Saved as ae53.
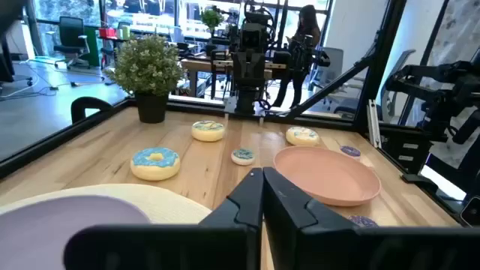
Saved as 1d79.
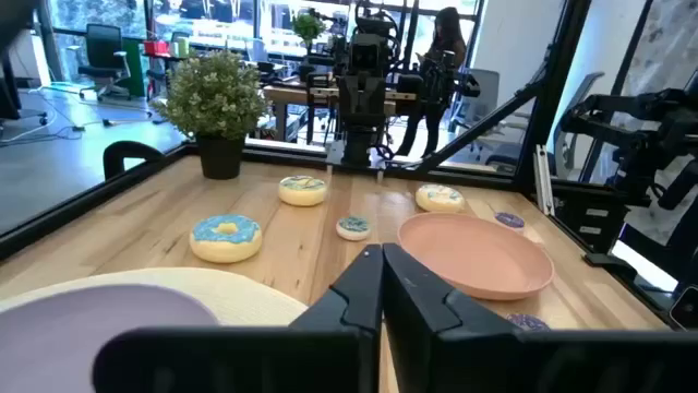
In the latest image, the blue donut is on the left.
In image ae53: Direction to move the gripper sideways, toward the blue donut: left.
